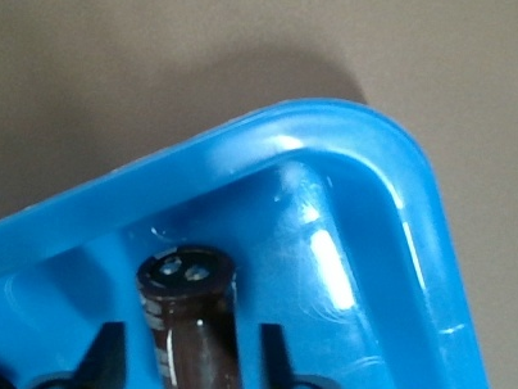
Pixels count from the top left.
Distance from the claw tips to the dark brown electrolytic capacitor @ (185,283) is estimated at 3.8 centimeters.
